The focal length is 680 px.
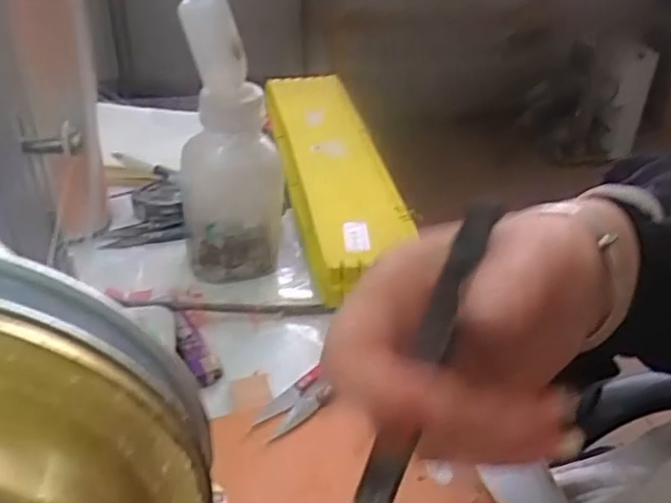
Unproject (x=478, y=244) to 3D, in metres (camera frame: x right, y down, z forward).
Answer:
(0.044, -0.002, 0.212)

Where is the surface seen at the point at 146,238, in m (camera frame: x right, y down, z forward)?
(-0.139, -0.010, 0.494)

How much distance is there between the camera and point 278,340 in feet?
1.35

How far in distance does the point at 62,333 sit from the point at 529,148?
2.17 m

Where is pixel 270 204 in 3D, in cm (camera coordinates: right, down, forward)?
(-4.2, -3.1, 44.1)

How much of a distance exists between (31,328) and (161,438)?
0.03 meters

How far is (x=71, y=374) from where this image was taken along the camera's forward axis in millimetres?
120

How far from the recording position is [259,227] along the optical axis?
1.447 ft

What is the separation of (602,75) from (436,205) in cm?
62.3

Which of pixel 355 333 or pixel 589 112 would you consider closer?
pixel 355 333

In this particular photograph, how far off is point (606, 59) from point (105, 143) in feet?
5.74

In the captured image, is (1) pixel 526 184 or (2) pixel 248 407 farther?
(1) pixel 526 184

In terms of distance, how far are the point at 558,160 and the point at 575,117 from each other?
0.476ft

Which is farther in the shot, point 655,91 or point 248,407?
point 655,91

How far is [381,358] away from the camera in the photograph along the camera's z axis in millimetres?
203

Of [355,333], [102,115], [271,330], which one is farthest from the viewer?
[102,115]

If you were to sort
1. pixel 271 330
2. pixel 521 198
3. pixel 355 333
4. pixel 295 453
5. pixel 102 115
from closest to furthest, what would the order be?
pixel 355 333 → pixel 295 453 → pixel 271 330 → pixel 102 115 → pixel 521 198

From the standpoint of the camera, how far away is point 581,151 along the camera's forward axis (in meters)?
2.08

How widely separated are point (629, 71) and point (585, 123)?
0.19 metres

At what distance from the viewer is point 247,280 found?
1.491 feet

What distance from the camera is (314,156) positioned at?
0.56m

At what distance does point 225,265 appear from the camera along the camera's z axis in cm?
44.6

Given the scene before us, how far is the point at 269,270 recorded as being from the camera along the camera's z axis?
460mm
